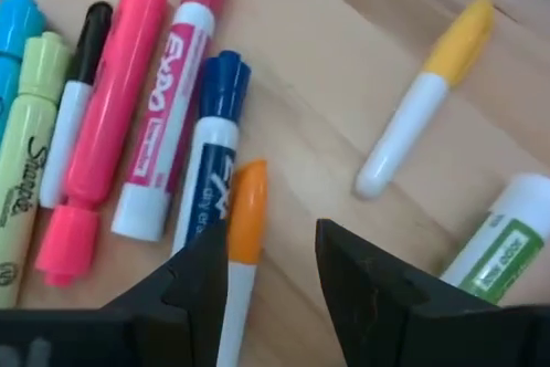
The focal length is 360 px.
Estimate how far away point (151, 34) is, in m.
0.145
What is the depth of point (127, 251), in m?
0.142
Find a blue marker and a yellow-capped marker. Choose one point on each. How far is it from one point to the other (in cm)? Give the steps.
Blue marker: pixel (19, 24), depth ≈ 14.9 cm
Yellow-capped marker: pixel (461, 42), depth ≈ 13.6 cm
Gap across the image ≈ 17.8 cm
Depth gap = 14.9 - 13.6 = 1.3 cm
Straight-line distance = √(gap across the image² + depth gap²) = √(17.8² + 1.3²) = 17.8 cm
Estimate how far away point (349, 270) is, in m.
0.080
